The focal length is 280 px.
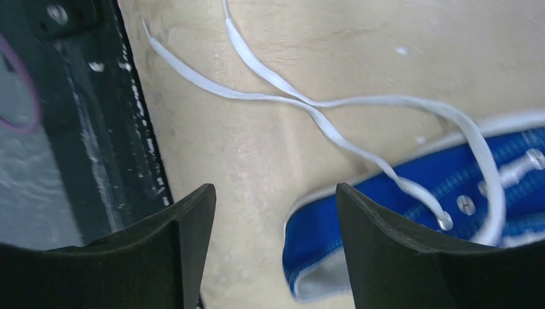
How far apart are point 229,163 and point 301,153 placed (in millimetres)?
66

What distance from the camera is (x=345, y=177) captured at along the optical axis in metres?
0.24

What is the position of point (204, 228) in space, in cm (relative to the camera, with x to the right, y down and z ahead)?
(-3.3, 3.1, 12.6)

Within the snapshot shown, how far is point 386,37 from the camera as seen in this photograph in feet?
0.70

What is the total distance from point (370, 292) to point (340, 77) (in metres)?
0.17

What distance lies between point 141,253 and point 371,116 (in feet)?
0.66

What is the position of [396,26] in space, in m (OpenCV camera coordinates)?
(0.090, -0.100, 0.210)

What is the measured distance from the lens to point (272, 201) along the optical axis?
0.26 m

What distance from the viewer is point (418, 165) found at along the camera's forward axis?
0.20 meters

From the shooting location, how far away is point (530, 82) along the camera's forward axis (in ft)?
0.66

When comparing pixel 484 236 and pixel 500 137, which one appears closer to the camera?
pixel 484 236

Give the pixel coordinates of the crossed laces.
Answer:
(309, 103)

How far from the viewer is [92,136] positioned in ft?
0.89

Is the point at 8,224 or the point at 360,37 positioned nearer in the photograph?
the point at 360,37

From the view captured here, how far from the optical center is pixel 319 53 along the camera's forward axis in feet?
0.73

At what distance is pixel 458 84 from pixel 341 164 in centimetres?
10.7

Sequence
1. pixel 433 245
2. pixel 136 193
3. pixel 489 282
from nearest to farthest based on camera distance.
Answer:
pixel 489 282, pixel 433 245, pixel 136 193

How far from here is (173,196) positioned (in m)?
0.27
